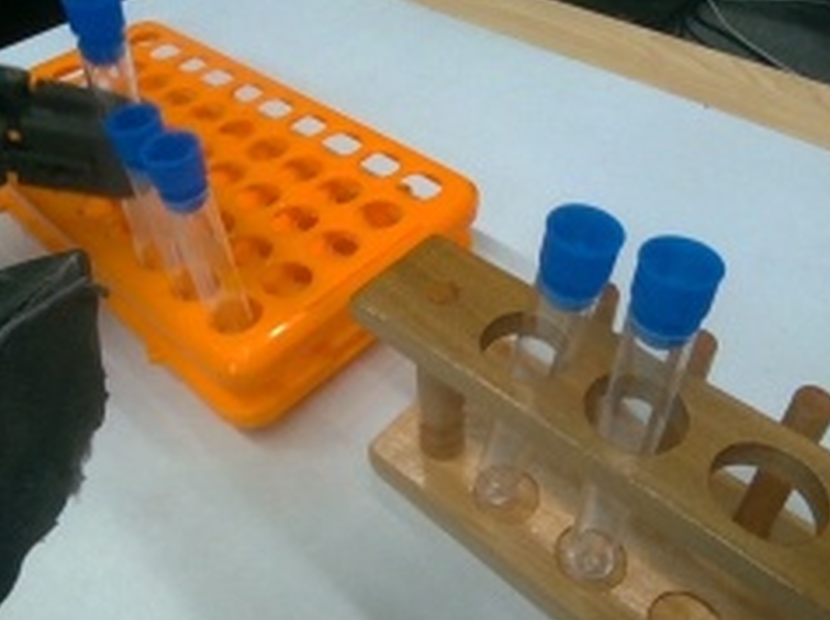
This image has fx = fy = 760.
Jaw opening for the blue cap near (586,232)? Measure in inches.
0.6 in
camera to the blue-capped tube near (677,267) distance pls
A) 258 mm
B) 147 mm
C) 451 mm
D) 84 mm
B
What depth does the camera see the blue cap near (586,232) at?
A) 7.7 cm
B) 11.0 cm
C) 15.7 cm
C
